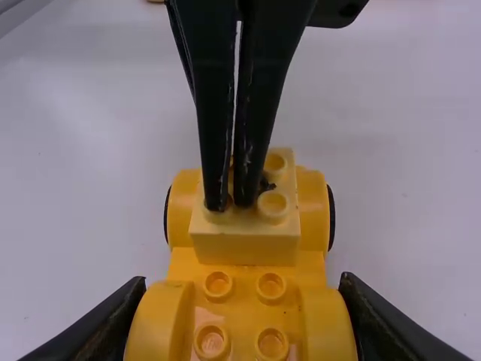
how to center the jaws on the pale yellow block @ (246,242)? left or right, up or down, how much
(A) 0.001 m right, then 0.020 m up
(B) 0.001 m right, then 0.020 m down
A
distance camera the pale yellow block @ (246,242)
(A) 0.086 m
(B) 0.051 m
(C) 0.030 m
A
